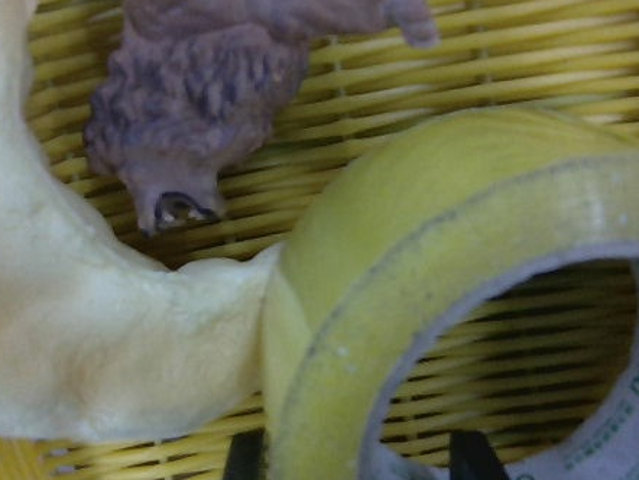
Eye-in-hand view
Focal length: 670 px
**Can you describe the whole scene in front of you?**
You are looking down at a yellow woven surface, like that of a basket, with a roll of yellowish tape on the right and a smooth, curved, cream-coloured object on the left. A brownish-purple animal figurine with a shaggy texture lies near the top. Two dark tips, likely your gripper's, poke in at the bottom edge.

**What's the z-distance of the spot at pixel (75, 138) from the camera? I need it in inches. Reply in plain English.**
Its depth is about 6.4 in.

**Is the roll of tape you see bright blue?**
No, it's yellowish.

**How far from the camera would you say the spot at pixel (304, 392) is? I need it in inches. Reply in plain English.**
It's roughly 4.3 in from the lens.

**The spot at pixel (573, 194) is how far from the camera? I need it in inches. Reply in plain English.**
It's about 4.0 in away.

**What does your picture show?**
It shows a roll of yellowish tape, a curved cream-coloured object and a brownish-purple animal figurine on a yellow woven surface.

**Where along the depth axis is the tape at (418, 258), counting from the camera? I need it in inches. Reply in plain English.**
4.1 in, roughly.

